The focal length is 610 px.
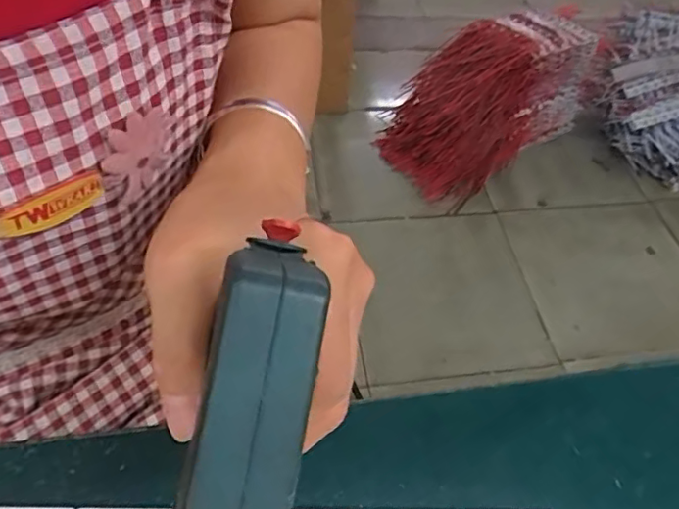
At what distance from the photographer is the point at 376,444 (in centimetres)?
27.9

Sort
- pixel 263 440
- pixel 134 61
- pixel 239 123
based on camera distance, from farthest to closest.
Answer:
pixel 239 123, pixel 134 61, pixel 263 440

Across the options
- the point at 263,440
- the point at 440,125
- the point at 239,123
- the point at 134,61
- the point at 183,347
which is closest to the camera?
the point at 263,440

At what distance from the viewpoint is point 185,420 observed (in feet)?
0.698

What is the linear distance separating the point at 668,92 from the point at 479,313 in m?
0.859

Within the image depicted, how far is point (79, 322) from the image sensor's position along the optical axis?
347mm

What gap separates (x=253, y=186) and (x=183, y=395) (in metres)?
0.090

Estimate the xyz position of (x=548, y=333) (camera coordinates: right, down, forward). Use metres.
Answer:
(0.413, 0.156, 1.186)

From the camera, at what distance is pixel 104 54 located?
0.221 metres

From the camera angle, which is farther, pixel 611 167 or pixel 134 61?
pixel 611 167

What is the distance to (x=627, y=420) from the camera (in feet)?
0.945

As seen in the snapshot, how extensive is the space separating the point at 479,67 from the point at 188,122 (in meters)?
1.378

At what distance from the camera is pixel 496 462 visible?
0.276 m

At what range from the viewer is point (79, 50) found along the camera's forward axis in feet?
0.707

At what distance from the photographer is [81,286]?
0.286 m

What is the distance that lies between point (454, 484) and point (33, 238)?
203mm

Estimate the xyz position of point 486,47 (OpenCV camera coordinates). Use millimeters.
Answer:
(387, -545, 1575)

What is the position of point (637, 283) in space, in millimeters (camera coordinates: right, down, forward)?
(612, 59, 1219)

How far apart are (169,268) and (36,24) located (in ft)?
0.297

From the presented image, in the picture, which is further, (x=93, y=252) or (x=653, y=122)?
(x=653, y=122)

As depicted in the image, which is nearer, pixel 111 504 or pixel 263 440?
pixel 263 440

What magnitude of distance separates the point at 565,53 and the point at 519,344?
85.9 centimetres

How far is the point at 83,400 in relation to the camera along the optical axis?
33.1cm
